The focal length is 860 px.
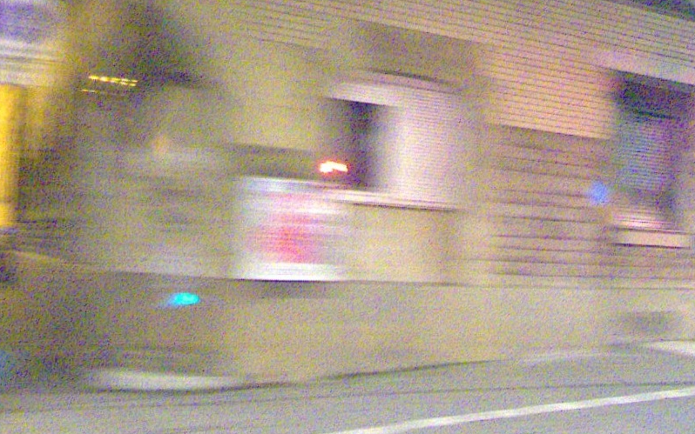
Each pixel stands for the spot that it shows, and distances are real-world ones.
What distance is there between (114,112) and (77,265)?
6.75 feet

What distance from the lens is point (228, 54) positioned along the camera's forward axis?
9033 millimetres

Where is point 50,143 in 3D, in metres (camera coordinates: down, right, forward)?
(-1.11, -4.62, 13.98)

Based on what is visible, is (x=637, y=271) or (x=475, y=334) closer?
(x=475, y=334)

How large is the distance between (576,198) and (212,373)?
5133mm

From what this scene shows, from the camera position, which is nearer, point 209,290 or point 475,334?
point 209,290

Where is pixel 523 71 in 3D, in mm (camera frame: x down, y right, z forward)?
(-1750, 2214, 10627)

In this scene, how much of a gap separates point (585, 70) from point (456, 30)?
2035mm

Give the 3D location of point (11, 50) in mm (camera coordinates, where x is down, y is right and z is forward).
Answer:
(-1447, -3021, 8119)

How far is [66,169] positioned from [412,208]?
17.0 ft

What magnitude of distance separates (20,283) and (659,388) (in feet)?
41.5

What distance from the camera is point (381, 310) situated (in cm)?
971

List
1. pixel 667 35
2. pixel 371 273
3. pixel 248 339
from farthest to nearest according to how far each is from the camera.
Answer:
pixel 667 35, pixel 371 273, pixel 248 339

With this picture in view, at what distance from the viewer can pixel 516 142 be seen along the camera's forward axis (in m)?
10.6

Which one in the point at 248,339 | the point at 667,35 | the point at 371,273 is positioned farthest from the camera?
the point at 667,35

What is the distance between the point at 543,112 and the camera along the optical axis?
10.8 m

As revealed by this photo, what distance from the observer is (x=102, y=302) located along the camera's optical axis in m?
9.56

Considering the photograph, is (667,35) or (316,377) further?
(667,35)

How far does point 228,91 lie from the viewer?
9.15 metres

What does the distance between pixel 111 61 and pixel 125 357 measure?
10.1ft

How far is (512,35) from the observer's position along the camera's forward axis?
34.6 ft

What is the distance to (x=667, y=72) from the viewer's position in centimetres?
1170

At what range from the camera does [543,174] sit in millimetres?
10737
